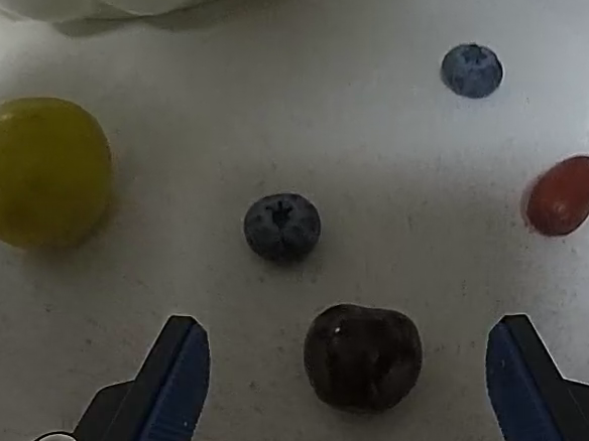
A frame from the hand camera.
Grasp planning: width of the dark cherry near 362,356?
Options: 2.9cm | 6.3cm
2.9cm
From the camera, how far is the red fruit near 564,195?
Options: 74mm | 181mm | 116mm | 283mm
181mm
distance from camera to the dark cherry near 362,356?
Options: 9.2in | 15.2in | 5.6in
5.6in
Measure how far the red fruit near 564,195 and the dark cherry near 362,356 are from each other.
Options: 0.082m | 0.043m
0.082m
